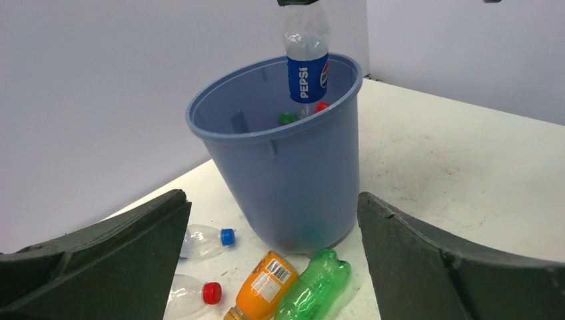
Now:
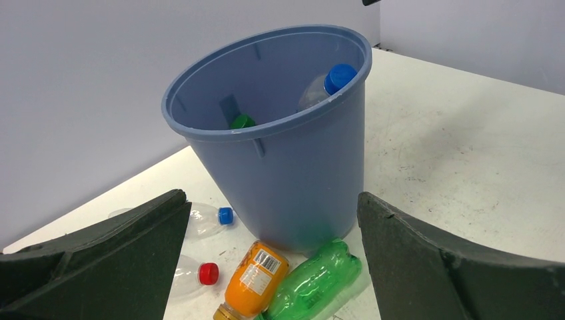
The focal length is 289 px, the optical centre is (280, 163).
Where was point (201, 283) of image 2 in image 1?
[205, 302]
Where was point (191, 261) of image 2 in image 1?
[194, 280]
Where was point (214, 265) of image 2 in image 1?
[218, 285]
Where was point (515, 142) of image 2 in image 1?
[498, 163]
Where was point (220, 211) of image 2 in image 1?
[222, 232]
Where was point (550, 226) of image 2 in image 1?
[534, 240]
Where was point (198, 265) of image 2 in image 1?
[201, 285]
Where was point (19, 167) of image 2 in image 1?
[27, 191]
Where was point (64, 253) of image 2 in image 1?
on the gripper
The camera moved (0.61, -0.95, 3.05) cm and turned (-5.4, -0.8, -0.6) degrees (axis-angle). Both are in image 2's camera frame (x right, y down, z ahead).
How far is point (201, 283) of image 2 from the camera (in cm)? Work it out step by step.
Match in image 1: (205, 302)
Lens distortion: small
With the camera's turn undone = (205, 302) rotated by (5.4, 0.8, 0.6) degrees = (211, 269)
Disparity in y = 269 − 283 = -14 px
Pixels from centre = 269 − 163 = 106 px
Depth = (focal length × move down − pixels from centre × move ahead) ÷ disparity = (289 × (-0.95) − 106 × 3.05) ÷ (-14) = (-274.55 − 323.3) ÷ (-14) = -597.85 ÷ (-14) = 42.7 cm
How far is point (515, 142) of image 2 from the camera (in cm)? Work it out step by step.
Match in image 1: (498, 163)
Lens distortion: small
With the camera's turn undone = (498, 163) rotated by (5.4, 0.8, 0.6) degrees = (505, 138)
Disparity in x = 505 − 515 = -10 px
Pixels from centre = 505 − 280 = 225 px
Depth = (focal length × move right − pixels from centre × move ahead) ÷ disparity = (289 × 0.61 − 225 × 3.05) ÷ (-10) = (176.29 − 686.25) ÷ (-10) = -509.96 ÷ (-10) = 51.0 cm
